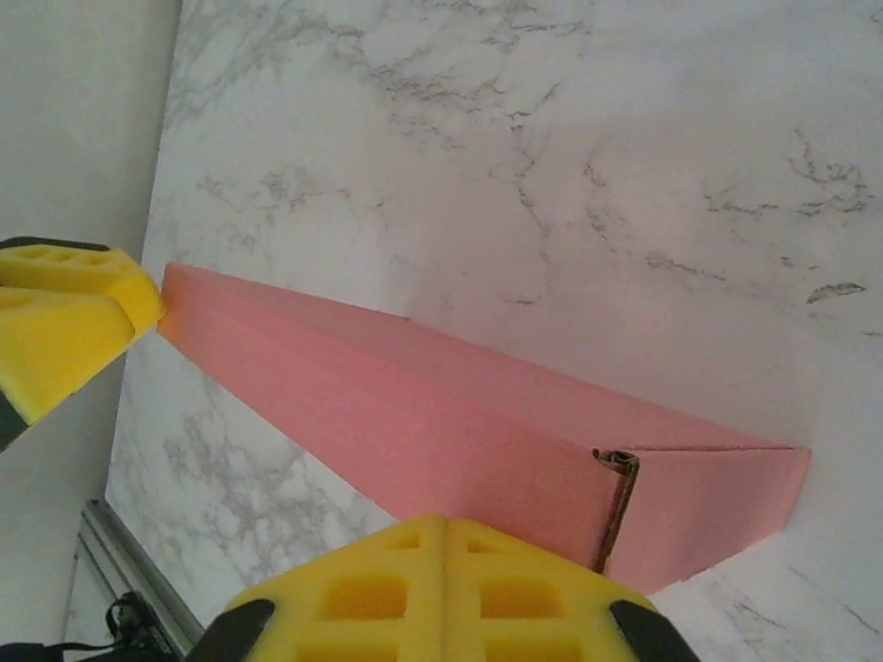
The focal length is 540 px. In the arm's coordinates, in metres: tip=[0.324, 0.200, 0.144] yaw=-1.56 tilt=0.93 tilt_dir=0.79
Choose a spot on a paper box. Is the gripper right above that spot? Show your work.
Paper box: pixel (455, 415)
Going straight down, the gripper lands at: (708, 491)
Error right in the image ≈ 0.002 m
Error up in the image ≈ 0.022 m
Image right, in the arm's axes = (cos(yaw), sin(yaw)) = (cos(-1.56), sin(-1.56)) = (0.011, -1.000)
Image up, in the arm's axes = (-sin(yaw), cos(yaw)) = (1.000, 0.011)
Move = error right × image right + error up × image up = 0.002 × (0.011, -1.000) + 0.022 × (1.000, 0.011) = (0.022, -0.002) m
New position = tip + move = (0.324, 0.200) + (0.022, -0.002) = (0.346, 0.198) m
Distance to move = √(0.022² + (-0.002)²) = 0.022 m
Lined up (within 0.02 m)? 0.022 ≥ 0.02, so no
